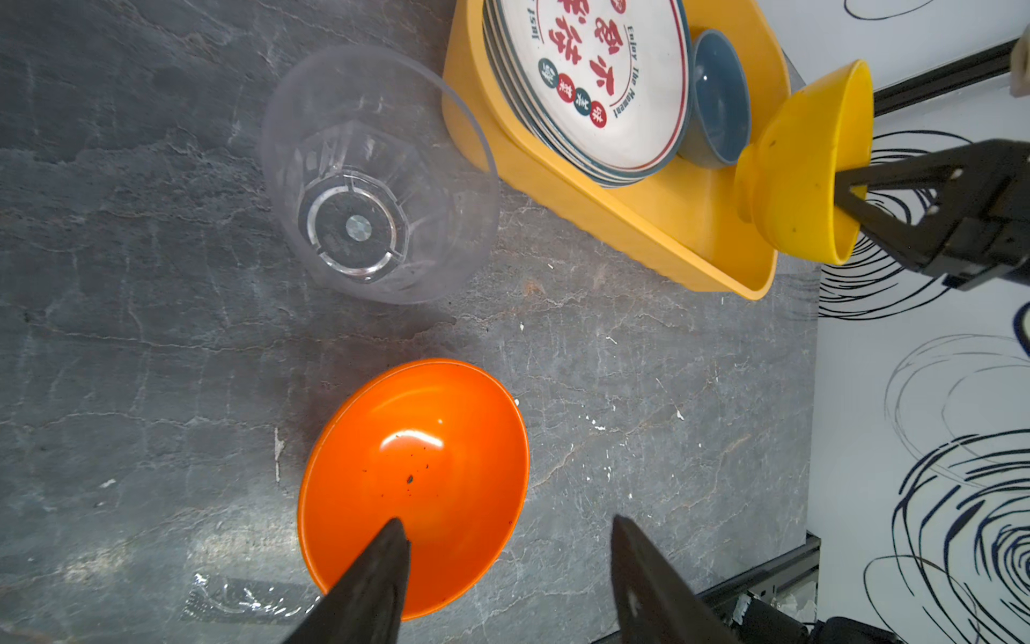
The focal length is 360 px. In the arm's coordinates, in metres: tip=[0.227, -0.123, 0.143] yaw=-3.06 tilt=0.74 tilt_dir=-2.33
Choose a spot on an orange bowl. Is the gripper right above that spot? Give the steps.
Orange bowl: pixel (424, 458)
Where the gripper would land: (377, 429)
Error right in the image ≈ 0.030 m
Error up in the image ≈ -0.023 m
Image right, in the arm's axes = (cos(yaw), sin(yaw)) = (cos(-3.06), sin(-3.06)) = (-0.997, -0.082)
Image up, in the arm's axes = (-sin(yaw), cos(yaw)) = (0.082, -0.997)
Move = error right × image right + error up × image up = 0.030 × (-0.997, -0.082) + (-0.023) × (0.082, -0.997) = (-0.032, 0.020) m
Target = tip + move = (0.227, -0.123) + (-0.032, 0.020) = (0.195, -0.103) m
Distance to move = √((-0.032)² + 0.020²) = 0.038 m
Lined up (within 0.02 m)? 0.038 ≥ 0.02, so no
